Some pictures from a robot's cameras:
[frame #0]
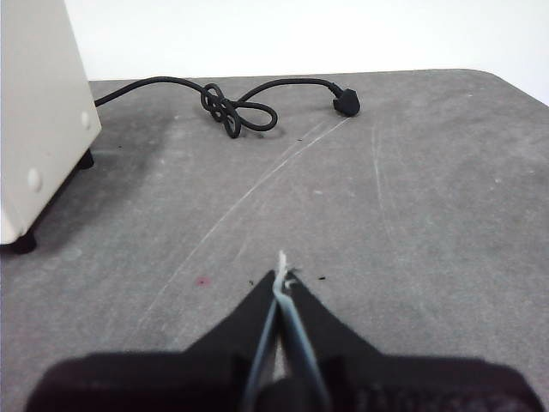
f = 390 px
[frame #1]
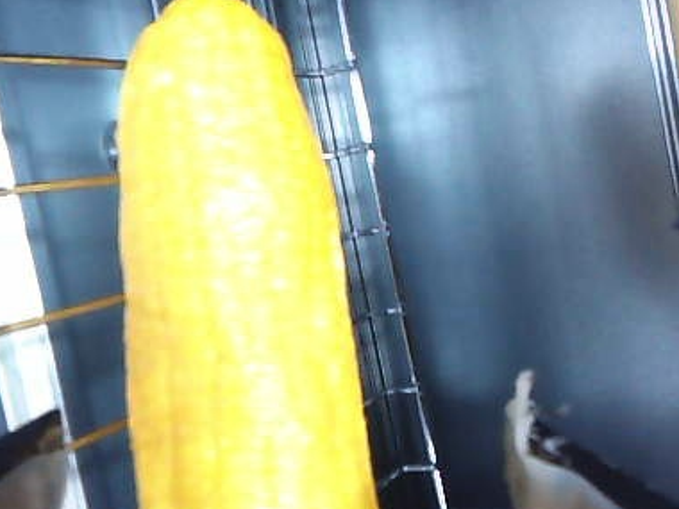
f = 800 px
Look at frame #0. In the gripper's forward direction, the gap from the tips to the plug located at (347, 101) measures 435 millimeters.
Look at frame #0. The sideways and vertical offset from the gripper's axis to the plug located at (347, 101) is 93 millimeters right and 12 millimeters up.
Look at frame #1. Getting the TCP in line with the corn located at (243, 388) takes 7 millimeters left and 14 millimeters up.
